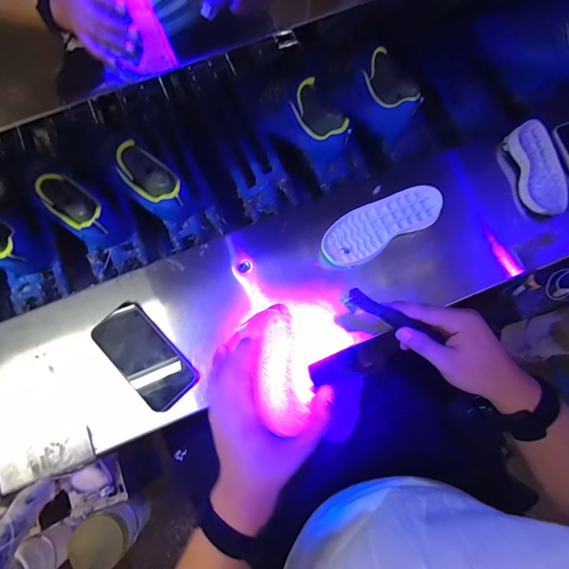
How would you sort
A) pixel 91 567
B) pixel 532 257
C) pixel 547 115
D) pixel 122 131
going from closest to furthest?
pixel 91 567 < pixel 532 257 < pixel 122 131 < pixel 547 115

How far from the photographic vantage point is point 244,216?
1.993ft

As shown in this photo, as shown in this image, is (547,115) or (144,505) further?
(547,115)

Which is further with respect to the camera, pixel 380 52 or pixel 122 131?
pixel 122 131

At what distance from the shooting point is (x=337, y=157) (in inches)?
23.78

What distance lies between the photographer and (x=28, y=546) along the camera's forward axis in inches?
17.96

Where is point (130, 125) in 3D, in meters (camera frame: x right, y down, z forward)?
(-0.289, -0.294, 0.646)

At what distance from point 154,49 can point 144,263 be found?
12.67 inches

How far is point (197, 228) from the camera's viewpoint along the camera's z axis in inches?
23.29

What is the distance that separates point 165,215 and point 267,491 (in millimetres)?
465

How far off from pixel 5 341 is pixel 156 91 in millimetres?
527

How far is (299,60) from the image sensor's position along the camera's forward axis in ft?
2.334

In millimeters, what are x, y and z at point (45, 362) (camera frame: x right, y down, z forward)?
(-361, 119, 491)

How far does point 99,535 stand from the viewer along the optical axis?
0.447 meters

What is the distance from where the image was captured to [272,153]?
0.642m

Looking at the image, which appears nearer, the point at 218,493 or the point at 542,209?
the point at 218,493

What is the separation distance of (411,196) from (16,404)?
2.243 ft

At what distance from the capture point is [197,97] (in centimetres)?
69.4

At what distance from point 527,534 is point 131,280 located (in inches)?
22.56

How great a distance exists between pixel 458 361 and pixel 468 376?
19mm

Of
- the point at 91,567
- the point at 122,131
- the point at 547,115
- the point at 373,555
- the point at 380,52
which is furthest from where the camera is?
the point at 547,115

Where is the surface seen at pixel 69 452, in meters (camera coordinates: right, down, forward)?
(-0.303, 0.237, 0.451)

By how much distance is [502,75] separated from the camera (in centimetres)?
72.0
